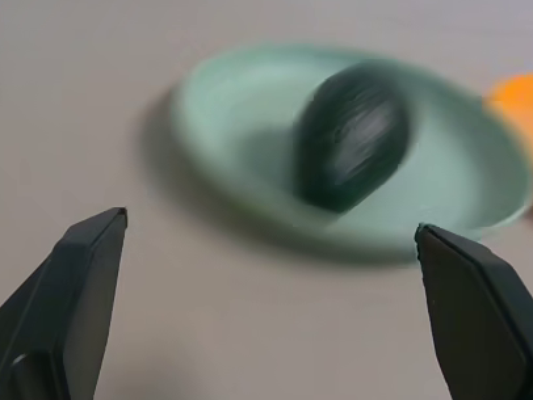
Quick check: width of the dark green avocado?
[a] 0.081 m
[b] 0.032 m
[c] 0.051 m

[c] 0.051 m

Distance of the dark green avocado from the lens?
[a] 0.126 m
[b] 0.230 m

[b] 0.230 m

